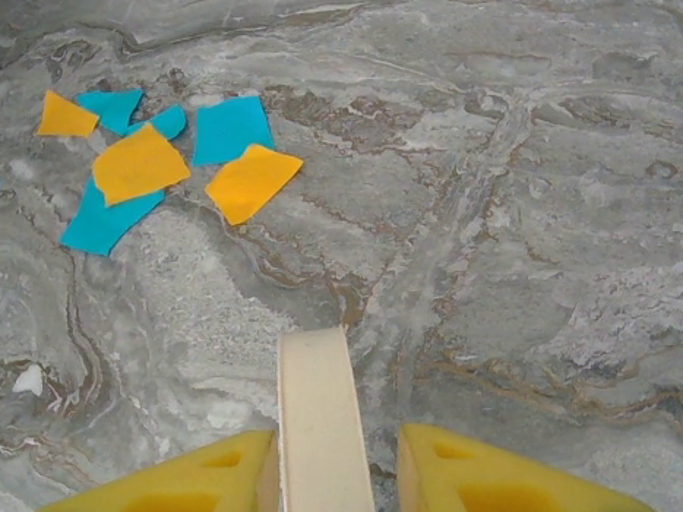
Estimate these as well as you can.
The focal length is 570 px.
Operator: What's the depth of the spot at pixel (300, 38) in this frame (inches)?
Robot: 16.6
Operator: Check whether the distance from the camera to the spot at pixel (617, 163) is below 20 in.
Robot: Yes.
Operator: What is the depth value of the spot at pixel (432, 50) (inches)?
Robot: 15.0
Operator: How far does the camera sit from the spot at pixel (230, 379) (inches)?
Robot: 12.1
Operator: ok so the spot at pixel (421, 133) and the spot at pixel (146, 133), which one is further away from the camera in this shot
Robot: spot at pixel (146, 133)
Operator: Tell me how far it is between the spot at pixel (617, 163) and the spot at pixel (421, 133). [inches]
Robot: 4.4
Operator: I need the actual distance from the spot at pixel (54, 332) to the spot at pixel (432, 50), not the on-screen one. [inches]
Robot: 12.0
